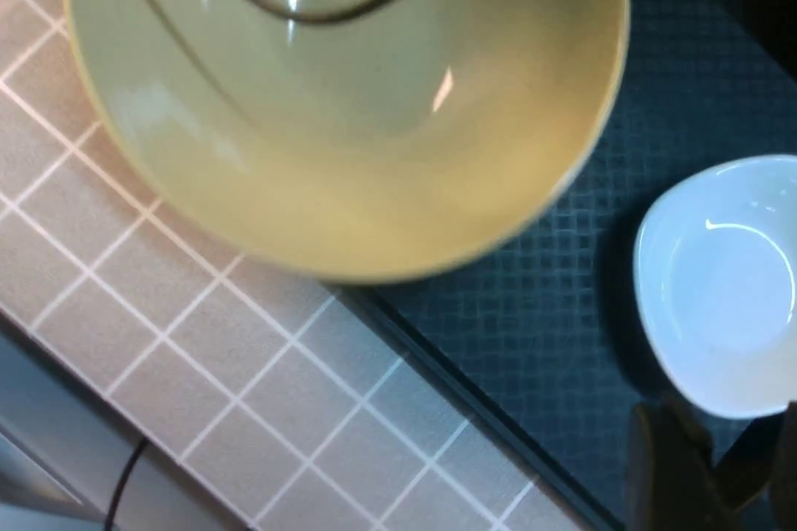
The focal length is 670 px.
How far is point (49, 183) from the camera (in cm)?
33.2
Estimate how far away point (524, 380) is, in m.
0.357
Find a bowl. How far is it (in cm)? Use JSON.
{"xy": [350, 132], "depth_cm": 34.0}
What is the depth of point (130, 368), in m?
0.336
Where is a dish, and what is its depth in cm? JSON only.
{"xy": [757, 288], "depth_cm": 37.3}
